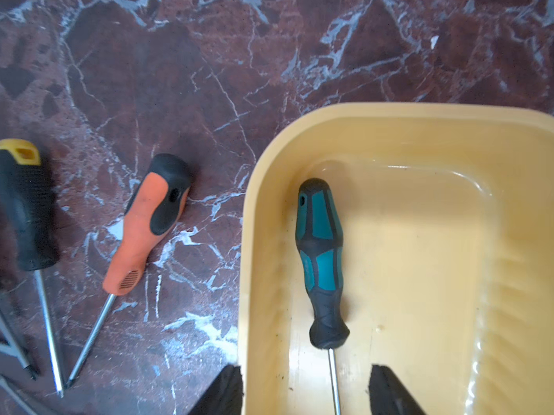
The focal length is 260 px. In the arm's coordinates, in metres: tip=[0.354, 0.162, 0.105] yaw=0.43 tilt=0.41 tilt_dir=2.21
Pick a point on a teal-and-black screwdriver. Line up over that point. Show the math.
Teal-and-black screwdriver: pixel (320, 258)
Going straight down, the gripper lands at: (316, 306)
Offset right in the image ≈ 0.002 m
Offset up in the image ≈ 0.029 m
Image right, in the arm's axes = (cos(yaw), sin(yaw)) = (cos(0.43), sin(0.43)) = (0.909, 0.417)
Image up, in the arm's axes = (-sin(yaw), cos(yaw)) = (-0.417, 0.909)
Move = offset right × image right + offset up × image up = 0.002 × (0.909, 0.417) + 0.029 × (-0.417, 0.909) = (-0.010, 0.027) m
Goal = tip + move = (0.354, 0.162) + (-0.010, 0.027) = (0.344, 0.189) m
Distance to move = √((-0.010)² + 0.027²) = 0.029 m
Lined up to begin with (within 0.02 m)? 0.029 ≥ 0.02, so no
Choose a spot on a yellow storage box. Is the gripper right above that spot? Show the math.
Yellow storage box: pixel (546, 273)
Going straight down, the gripper lands at: (316, 306)
Offset right in the image ≈ 0.124 m
Offset up in the image ≈ 0.025 m
Image right, in the arm's axes = (cos(yaw), sin(yaw)) = (cos(0.43), sin(0.43)) = (0.909, 0.417)
Image up, in the arm's axes = (-sin(yaw), cos(yaw)) = (-0.417, 0.909)
Move = offset right × image right + offset up × image up = 0.124 × (0.909, 0.417) + 0.025 × (-0.417, 0.909) = (0.102, 0.074) m
Goal = tip + move = (0.354, 0.162) + (0.102, 0.074) = (0.456, 0.236) m
Distance to move = √(0.102² + 0.074²) = 0.126 m
Lined up (within 0.02 m)? 0.126 ≥ 0.02, so no
